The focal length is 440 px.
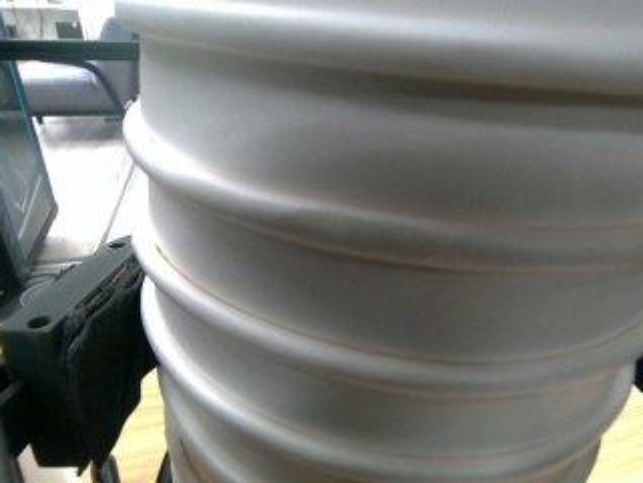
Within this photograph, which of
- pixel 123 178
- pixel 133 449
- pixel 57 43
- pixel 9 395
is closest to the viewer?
pixel 9 395

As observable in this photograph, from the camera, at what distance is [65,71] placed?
9.020 feet

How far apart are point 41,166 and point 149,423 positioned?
1.784 meters

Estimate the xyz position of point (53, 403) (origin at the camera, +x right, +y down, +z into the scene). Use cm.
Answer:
(-3.9, 2.4, 6.4)

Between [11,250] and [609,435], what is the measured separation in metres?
1.524

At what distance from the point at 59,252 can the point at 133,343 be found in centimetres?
184.5

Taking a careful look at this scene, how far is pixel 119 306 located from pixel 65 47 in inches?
40.51

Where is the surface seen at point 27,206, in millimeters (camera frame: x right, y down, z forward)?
(-1030, -124, 1532)

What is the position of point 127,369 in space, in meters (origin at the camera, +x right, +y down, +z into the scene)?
(-0.034, 0.023, 0.078)

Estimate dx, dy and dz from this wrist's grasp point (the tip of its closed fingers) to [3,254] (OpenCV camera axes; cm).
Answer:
(-93.6, 3.1, 115.6)

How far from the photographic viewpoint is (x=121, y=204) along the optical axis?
2071 mm

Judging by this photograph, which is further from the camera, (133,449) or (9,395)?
(133,449)

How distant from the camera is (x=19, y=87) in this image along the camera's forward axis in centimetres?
156.5

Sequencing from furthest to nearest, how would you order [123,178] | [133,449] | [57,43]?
[123,178] > [57,43] > [133,449]

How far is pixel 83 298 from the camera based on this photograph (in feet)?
0.225

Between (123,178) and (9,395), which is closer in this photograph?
(9,395)

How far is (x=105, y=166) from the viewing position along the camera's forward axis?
2.502 meters

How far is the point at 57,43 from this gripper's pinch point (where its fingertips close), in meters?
1.027

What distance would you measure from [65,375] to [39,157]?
197.1 cm

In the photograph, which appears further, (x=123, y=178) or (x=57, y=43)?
(x=123, y=178)

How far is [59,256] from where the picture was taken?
163.7cm

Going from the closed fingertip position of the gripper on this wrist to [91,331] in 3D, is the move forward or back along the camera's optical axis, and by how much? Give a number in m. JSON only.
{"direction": "back", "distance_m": 0.045}

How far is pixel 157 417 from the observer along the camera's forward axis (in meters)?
0.291

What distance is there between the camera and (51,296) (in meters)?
0.068

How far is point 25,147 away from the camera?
1.574 m

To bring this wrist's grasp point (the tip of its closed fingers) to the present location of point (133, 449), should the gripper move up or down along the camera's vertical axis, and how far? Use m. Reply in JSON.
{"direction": "down", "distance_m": 0.122}
